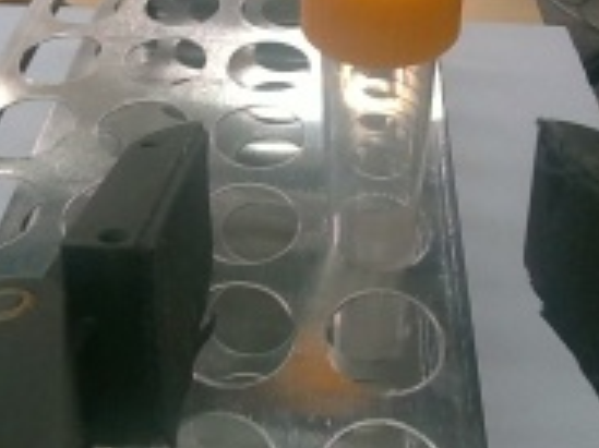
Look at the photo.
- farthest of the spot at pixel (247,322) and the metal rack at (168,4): The metal rack at (168,4).
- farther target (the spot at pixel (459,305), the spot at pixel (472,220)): The spot at pixel (472,220).
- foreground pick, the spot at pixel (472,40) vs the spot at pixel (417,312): The spot at pixel (417,312).
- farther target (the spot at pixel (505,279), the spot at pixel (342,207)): The spot at pixel (505,279).
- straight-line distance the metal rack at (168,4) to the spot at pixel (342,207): 3.8 in.
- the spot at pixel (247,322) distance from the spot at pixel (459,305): 1.5 in.
